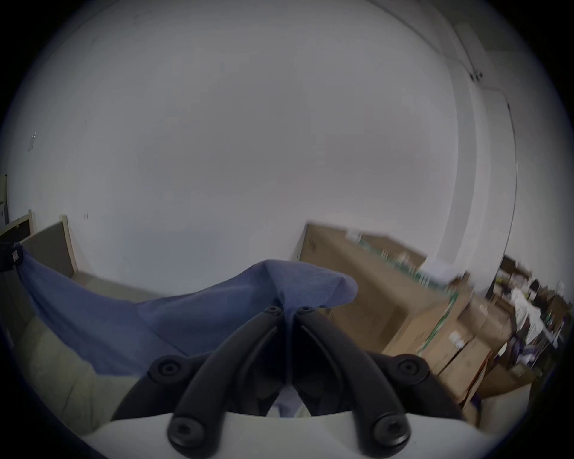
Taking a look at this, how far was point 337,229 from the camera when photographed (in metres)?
0.786

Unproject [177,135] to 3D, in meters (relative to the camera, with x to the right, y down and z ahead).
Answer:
(-0.455, -0.392, 0.536)

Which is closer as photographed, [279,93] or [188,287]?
[279,93]

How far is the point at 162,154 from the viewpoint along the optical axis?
544mm

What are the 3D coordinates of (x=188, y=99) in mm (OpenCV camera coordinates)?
(-415, -548, 494)

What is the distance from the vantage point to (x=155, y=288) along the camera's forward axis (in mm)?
712

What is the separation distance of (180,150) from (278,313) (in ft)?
2.430

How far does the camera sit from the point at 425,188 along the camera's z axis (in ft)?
2.765

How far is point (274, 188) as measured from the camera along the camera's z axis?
697mm

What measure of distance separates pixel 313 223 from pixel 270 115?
510mm

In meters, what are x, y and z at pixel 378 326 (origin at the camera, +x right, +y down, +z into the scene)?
(0.192, 0.203, 0.285)

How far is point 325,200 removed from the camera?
75.5 cm

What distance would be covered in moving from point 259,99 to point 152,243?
31.74 inches

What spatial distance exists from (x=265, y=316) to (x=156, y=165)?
0.784 meters

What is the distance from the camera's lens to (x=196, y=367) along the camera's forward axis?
46 mm

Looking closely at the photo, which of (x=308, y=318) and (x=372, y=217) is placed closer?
(x=308, y=318)

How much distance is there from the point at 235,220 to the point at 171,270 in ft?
1.414

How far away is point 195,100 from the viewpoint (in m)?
0.504

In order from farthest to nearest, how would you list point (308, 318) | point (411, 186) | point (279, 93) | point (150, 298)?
point (411, 186), point (150, 298), point (279, 93), point (308, 318)

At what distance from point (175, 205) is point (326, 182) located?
26.50 inches

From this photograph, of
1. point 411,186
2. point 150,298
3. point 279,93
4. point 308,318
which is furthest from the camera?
point 411,186

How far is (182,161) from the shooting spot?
57.8cm

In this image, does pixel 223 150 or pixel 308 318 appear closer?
pixel 308 318
